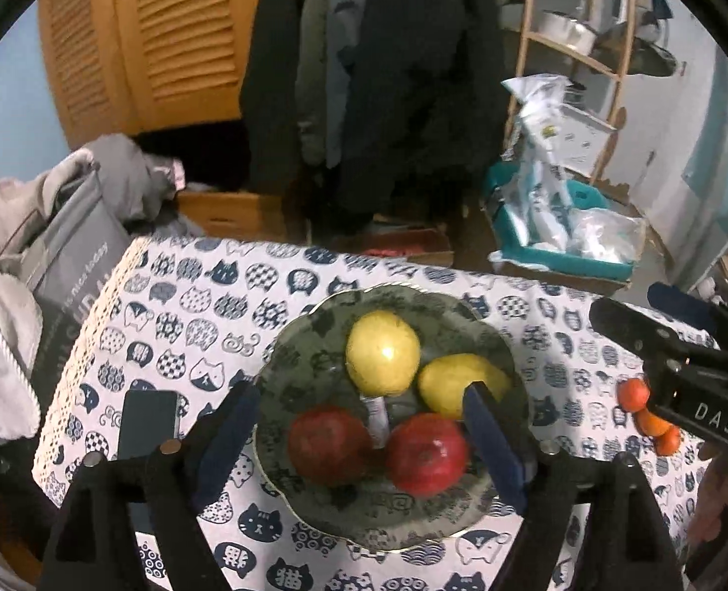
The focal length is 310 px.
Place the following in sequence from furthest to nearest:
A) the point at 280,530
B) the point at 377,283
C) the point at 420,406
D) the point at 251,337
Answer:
the point at 377,283
the point at 251,337
the point at 420,406
the point at 280,530

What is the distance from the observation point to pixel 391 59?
32.6 centimetres

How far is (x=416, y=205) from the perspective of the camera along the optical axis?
2.429 feet

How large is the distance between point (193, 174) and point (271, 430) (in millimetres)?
807

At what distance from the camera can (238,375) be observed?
298mm

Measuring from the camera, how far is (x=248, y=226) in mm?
762

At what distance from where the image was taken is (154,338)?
304mm

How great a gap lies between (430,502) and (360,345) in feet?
0.534

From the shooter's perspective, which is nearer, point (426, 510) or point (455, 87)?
point (426, 510)

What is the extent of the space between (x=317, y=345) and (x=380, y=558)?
22.6 centimetres

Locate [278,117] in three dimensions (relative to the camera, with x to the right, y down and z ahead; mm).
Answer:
(-145, -306, 444)

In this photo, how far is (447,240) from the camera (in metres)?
0.717

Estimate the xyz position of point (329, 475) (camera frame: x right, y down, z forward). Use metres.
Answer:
(-0.026, 0.137, 0.202)

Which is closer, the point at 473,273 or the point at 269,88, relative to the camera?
the point at 473,273

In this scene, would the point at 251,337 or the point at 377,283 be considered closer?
the point at 251,337

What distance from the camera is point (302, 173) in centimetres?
53.5

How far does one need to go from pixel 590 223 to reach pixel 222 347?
664 mm

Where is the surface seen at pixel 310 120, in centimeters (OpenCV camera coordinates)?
(-8.8, -29.3, 44.5)

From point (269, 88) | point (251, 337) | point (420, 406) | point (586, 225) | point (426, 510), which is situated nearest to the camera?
point (426, 510)

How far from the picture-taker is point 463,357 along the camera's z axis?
25.7 cm

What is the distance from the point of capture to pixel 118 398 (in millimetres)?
252

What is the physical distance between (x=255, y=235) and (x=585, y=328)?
77.4cm

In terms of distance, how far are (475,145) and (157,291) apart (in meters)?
0.565
